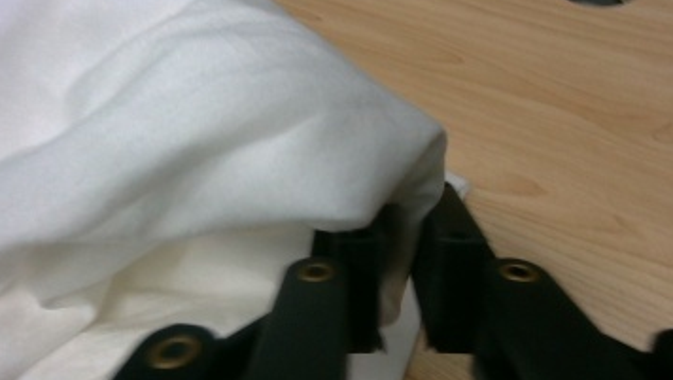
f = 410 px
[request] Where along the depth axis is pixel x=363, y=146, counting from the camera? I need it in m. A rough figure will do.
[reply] 0.09 m.
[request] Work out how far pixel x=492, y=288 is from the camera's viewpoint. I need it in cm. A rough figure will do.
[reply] 7 cm.
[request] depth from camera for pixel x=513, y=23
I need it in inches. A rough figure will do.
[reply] 10 in.
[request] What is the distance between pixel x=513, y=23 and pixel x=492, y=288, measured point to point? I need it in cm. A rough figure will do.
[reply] 23 cm.
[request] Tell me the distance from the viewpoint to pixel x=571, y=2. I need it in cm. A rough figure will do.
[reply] 25 cm.
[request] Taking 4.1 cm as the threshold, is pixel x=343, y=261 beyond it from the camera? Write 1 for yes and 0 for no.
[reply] 1
